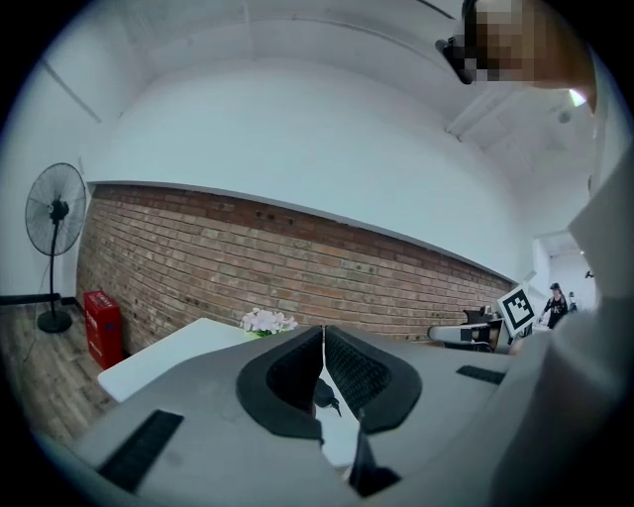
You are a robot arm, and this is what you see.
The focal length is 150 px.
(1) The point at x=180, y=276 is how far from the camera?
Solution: 70.3cm
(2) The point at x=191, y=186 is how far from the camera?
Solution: 66.2cm
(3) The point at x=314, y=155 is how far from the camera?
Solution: 75.7cm
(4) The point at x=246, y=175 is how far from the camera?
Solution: 69.0cm
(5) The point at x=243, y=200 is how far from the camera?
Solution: 81.2cm
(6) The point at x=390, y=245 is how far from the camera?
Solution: 92.6cm
